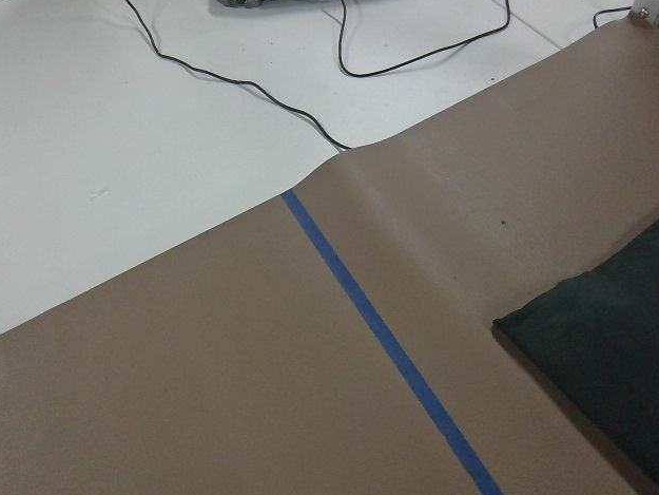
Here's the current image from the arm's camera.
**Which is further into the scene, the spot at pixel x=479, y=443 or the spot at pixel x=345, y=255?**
The spot at pixel x=345, y=255 lies farther out.

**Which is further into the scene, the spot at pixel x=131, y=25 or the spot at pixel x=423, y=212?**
The spot at pixel x=131, y=25 lies farther out.

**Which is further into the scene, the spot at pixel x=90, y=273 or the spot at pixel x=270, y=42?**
The spot at pixel x=270, y=42 lies farther out.

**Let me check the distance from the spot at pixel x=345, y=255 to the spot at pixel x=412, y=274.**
About 5.0 centimetres.

